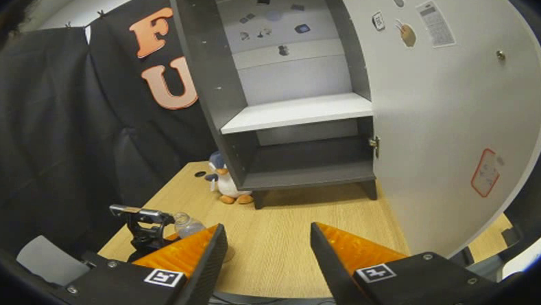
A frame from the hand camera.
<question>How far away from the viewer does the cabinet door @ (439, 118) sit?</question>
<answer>0.192 metres</answer>
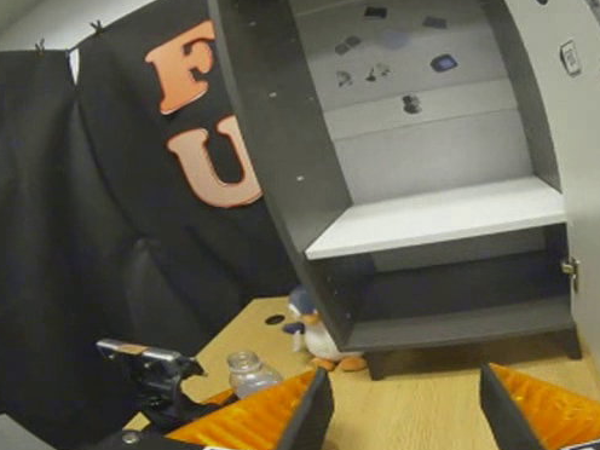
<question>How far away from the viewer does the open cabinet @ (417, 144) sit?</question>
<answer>0.728 metres</answer>
